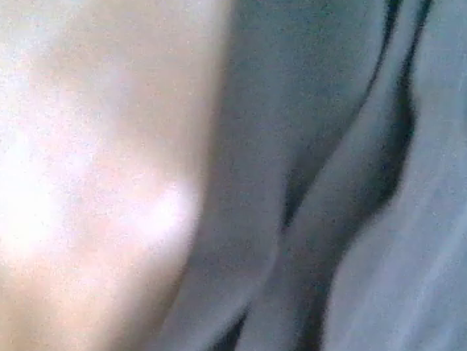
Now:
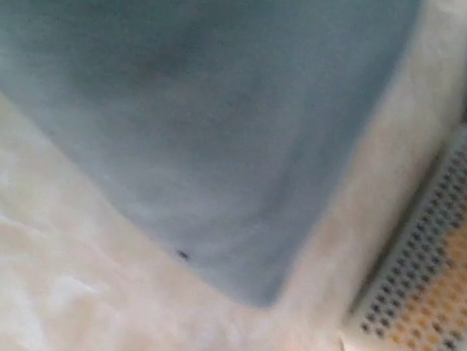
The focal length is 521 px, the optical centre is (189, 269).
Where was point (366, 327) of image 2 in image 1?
out of view
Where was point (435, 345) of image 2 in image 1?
out of view
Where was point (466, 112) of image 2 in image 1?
out of view
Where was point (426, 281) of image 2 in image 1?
out of view
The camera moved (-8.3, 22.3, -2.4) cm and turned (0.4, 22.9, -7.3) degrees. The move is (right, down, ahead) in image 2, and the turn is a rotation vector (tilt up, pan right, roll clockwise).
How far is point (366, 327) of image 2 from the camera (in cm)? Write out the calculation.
In image 1: out of view, so can't triangulate
Depth ≈ 47.0 cm
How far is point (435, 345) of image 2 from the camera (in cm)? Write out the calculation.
In image 1: out of view, so can't triangulate
Depth ≈ 42.4 cm
